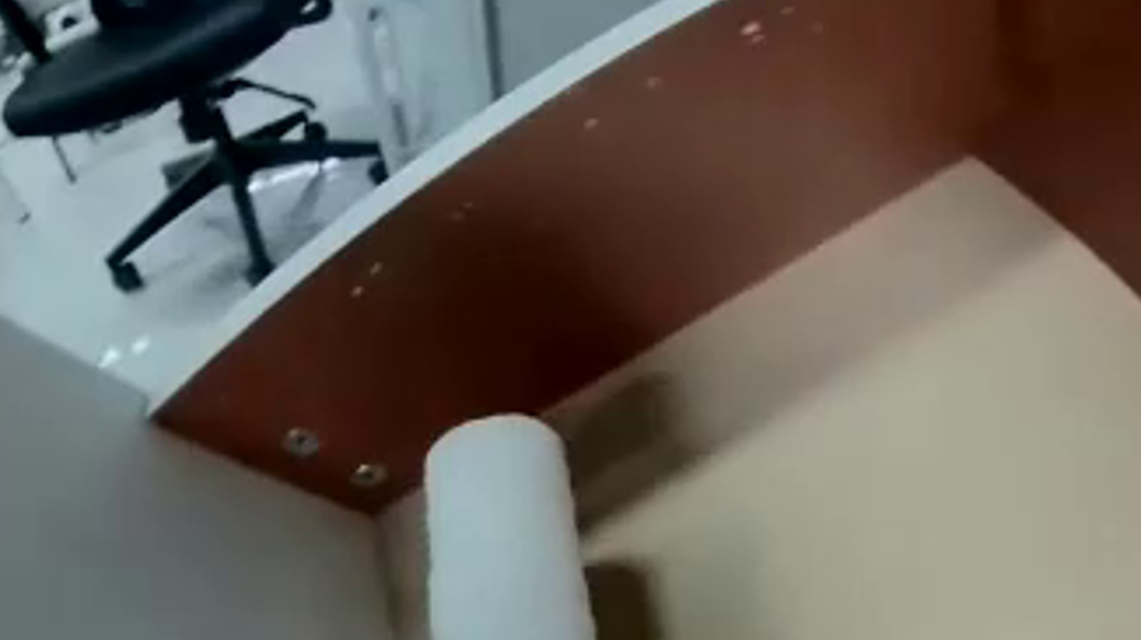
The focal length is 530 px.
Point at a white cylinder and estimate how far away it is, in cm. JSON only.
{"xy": [509, 599], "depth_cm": 10.5}
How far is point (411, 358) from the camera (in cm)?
14.7
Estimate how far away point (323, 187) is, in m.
1.05
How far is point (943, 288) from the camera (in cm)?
13.9
